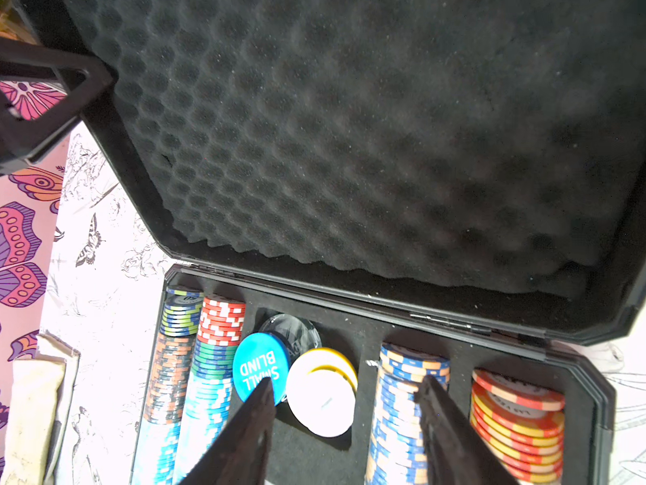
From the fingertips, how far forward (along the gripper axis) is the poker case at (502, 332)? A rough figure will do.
Roughly 5 centimeters
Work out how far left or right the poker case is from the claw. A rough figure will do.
Right 8 centimeters
